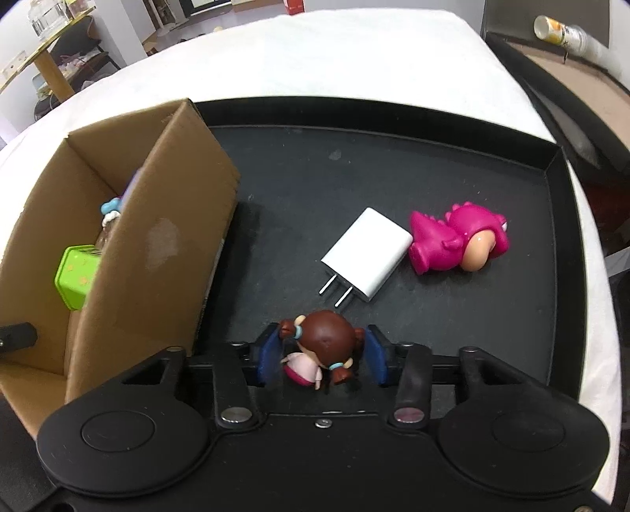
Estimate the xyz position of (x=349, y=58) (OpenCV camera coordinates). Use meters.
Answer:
(0.035, -0.272, 0.321)

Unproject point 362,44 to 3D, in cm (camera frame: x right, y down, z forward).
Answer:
(5.8, -32.1, 34.0)

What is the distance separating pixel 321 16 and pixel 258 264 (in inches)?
20.51

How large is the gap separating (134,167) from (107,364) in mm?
165

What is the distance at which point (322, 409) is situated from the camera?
6.34 inches

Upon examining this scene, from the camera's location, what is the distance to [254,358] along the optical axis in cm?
10.3

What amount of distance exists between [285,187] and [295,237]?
1.88 inches

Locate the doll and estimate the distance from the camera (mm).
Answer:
[320,348], 124 mm

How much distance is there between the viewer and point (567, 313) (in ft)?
0.48

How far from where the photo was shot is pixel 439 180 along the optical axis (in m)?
0.21

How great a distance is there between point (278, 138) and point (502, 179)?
0.656ft

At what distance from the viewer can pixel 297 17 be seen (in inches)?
16.95

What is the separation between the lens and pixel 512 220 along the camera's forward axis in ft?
0.62

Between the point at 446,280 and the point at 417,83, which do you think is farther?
the point at 417,83

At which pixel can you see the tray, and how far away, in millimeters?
[413, 165], 219 millimeters

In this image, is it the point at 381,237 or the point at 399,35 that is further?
the point at 399,35

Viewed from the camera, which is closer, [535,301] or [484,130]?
[535,301]

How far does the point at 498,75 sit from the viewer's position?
0.28 m

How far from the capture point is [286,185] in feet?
0.75

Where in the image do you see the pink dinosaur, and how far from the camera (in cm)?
[456,242], 15.7 cm

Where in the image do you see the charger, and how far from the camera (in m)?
[365, 254], 0.175 m
